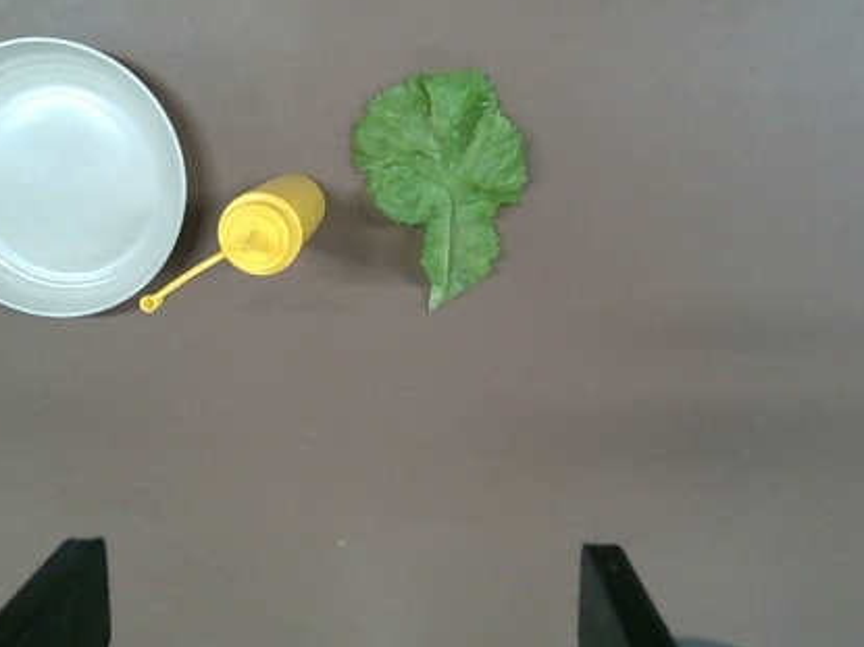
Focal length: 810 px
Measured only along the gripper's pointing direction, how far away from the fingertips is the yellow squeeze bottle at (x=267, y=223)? About 11.2 in.
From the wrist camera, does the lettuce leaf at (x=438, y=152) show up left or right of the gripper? right
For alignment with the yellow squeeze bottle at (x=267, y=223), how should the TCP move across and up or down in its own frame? You'd move 2.4 in left and 2.1 in up.
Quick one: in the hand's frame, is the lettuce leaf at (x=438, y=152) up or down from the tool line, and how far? It's 3.7 in up in the gripper's frame.
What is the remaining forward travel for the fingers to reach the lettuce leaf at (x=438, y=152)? About 16.3 in, forward only.
